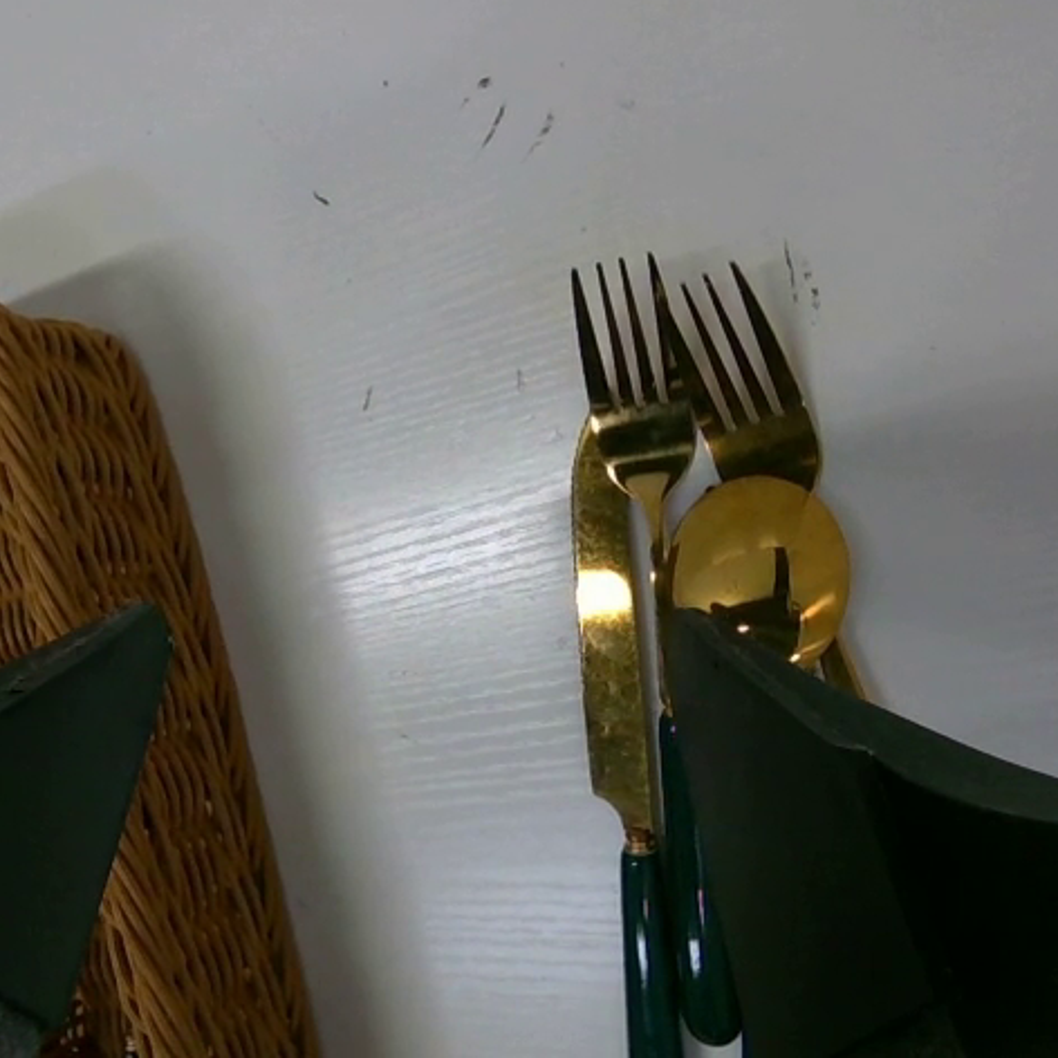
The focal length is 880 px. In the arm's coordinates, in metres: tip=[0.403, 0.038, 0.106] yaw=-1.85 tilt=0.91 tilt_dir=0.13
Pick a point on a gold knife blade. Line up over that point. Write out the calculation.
Gold knife blade: pixel (617, 720)
Going straight down, the gripper lands at: (581, 571)
Error right in the image ≈ 0.010 m
Error up in the image ≈ -0.038 m
Image right, in the arm's axes = (cos(yaw), sin(yaw)) = (cos(-1.85), sin(-1.85)) = (-0.276, -0.961)
Image up, in the arm's axes = (-sin(yaw), cos(yaw)) = (0.961, -0.276)
Move = error right × image right + error up × image up = 0.010 × (-0.276, -0.961) + (-0.038) × (0.961, -0.276) = (-0.039, 0.001) m
New position = tip + move = (0.403, 0.038) + (-0.039, 0.001) = (0.364, 0.039) m
Distance to move = √((-0.039)² + 0.001²) = 0.039 m
Lined up before moving (within 0.02 m)? 0.039 ≥ 0.02, so no
